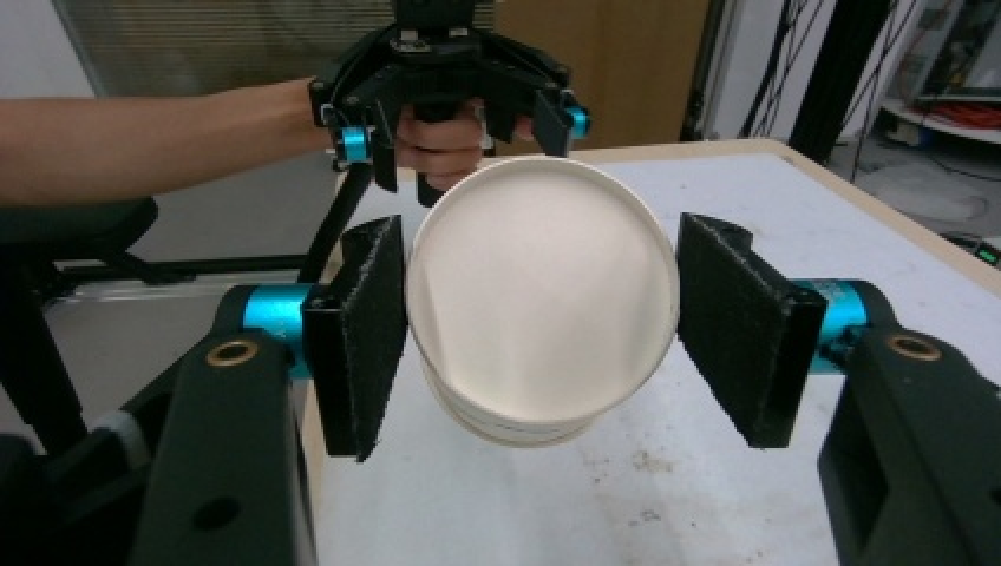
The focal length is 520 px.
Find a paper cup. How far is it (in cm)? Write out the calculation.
Pixel: (544, 270)
Endpoints: (457, 188), (617, 404)
Size in the image = sqrt((617 - 457)**2 + (404 - 188)**2) = 269 px
Physical size ~ 5.4 cm
Distance from the camera = focal length * physical size / size in the image = 520 * 5.4 / 269 = 10.4 cm
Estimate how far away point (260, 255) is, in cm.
168.3
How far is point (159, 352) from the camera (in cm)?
131.8
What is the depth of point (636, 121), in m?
2.102
